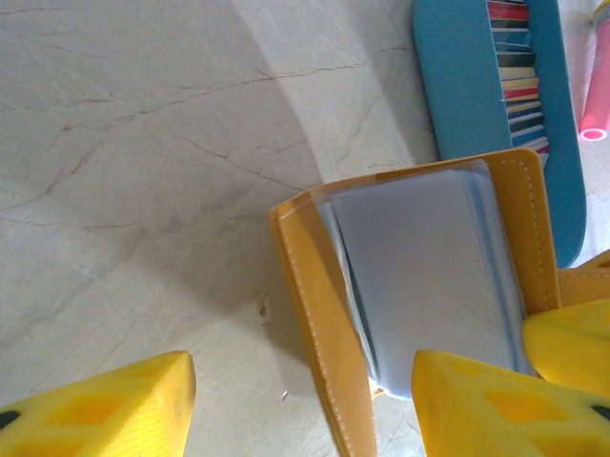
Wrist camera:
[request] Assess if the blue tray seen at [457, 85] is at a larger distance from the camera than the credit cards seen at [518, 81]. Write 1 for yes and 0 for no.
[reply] 0
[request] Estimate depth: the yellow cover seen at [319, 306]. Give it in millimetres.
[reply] The depth is 108mm.
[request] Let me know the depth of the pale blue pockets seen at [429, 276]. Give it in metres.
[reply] Roughly 0.124m from the viewpoint.
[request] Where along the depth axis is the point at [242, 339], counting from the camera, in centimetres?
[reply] It's roughly 13.8cm from the lens.
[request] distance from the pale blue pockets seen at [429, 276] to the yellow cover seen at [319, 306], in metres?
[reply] Best guess: 0.041m.
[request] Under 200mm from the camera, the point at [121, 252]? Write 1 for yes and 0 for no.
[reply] 1
